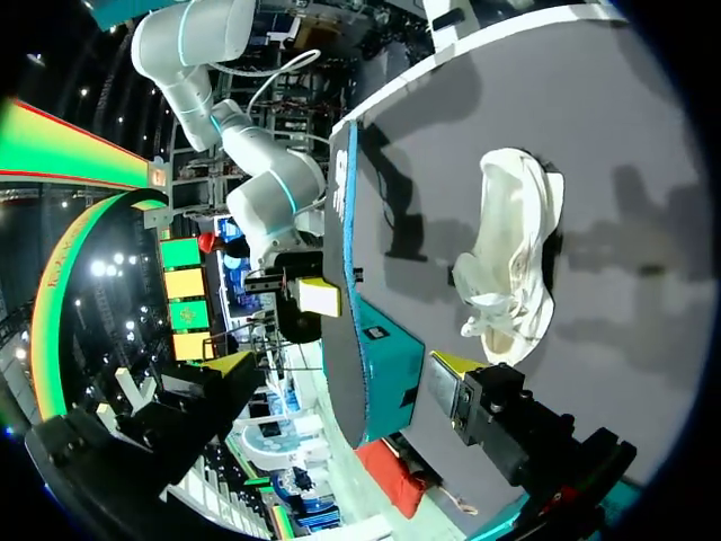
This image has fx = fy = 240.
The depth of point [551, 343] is 23 cm.
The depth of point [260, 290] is 24 cm.
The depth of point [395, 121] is 50 cm.
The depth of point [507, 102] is 24 cm.
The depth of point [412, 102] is 43 cm.
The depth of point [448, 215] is 41 cm.
